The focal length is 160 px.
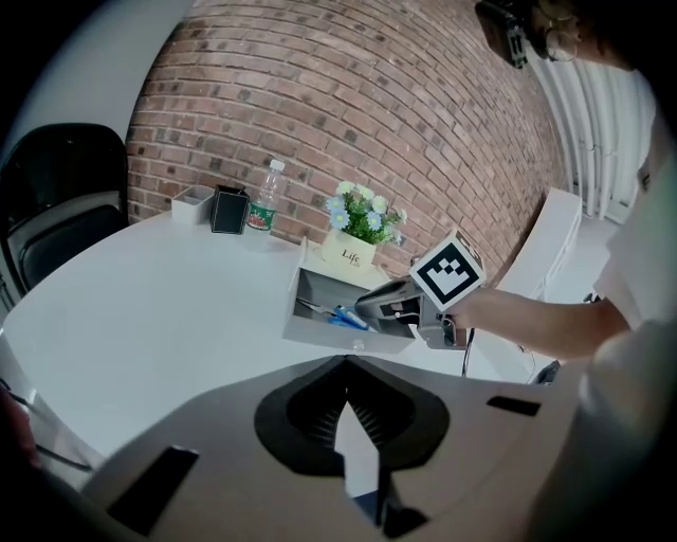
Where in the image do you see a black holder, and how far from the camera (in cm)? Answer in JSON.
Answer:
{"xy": [229, 211], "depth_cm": 36.3}

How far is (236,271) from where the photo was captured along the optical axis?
297mm

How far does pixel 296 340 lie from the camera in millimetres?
232

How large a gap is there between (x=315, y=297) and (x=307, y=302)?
0.03 meters

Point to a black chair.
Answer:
[53, 217]

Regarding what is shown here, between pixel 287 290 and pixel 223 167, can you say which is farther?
pixel 223 167

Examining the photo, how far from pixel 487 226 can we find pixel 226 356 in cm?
114.4

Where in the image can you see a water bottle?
(262, 209)

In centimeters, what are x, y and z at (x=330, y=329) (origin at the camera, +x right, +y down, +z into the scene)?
(-1.6, 8.1, 22.5)

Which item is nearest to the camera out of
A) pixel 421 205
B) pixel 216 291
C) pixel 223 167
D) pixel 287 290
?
pixel 216 291

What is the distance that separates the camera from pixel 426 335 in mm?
209

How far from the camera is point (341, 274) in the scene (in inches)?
13.26

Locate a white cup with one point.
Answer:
(193, 201)

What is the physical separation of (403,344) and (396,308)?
115 mm

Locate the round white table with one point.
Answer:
[159,308]

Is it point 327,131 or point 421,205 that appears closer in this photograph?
point 327,131

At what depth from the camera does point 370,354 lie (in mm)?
280

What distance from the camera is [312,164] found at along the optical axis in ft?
1.45

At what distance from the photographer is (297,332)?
221 millimetres

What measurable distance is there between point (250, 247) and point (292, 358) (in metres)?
0.31

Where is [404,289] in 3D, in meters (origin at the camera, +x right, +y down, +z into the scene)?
(0.091, 0.023, 0.220)

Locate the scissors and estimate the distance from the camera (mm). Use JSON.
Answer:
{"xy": [344, 314], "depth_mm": 298}

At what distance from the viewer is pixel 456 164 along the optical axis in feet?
1.63
